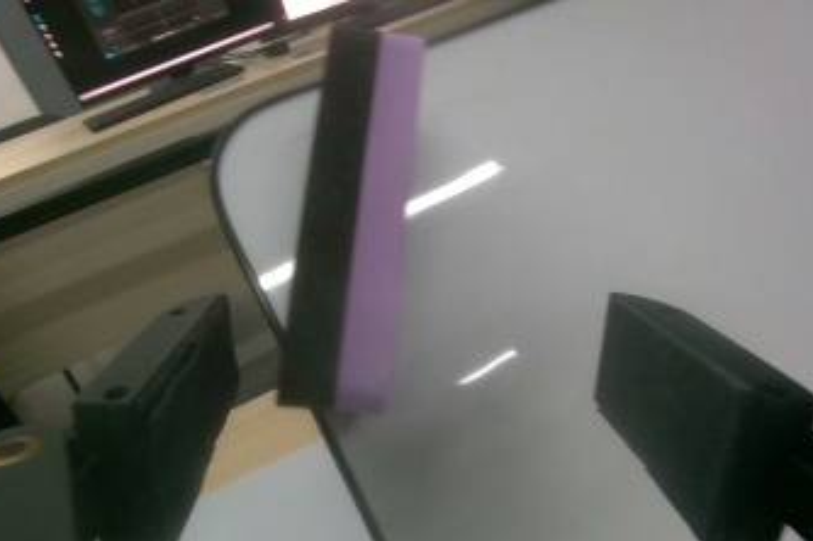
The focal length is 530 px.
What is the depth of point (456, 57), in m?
0.211
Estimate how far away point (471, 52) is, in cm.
21.2
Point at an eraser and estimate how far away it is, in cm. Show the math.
Position in the image: (351, 220)
Endpoints: (330, 407), (377, 33)
Apparent span = √((377 − 330)² + (407 − 33)²) = 377 px
True span ≈ 10.6 cm
Distance from the camera = focal length × true span ÷ apparent span = 530 × 10.6 ÷ 377 = 14.9 cm
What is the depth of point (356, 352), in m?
0.138
